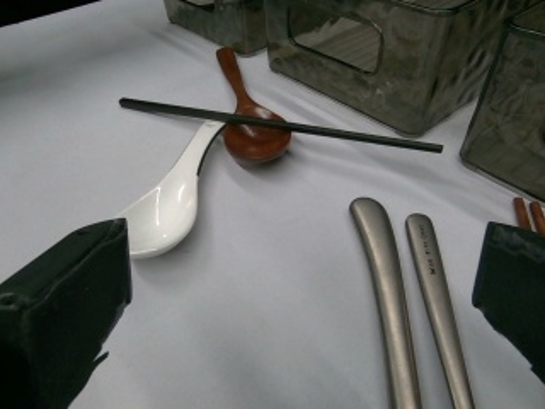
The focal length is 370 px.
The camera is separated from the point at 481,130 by 196 millimeters.
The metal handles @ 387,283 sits 161 millimeters from the camera.
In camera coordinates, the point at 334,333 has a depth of 151 millimeters.
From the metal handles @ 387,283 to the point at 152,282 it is 108 millimeters.
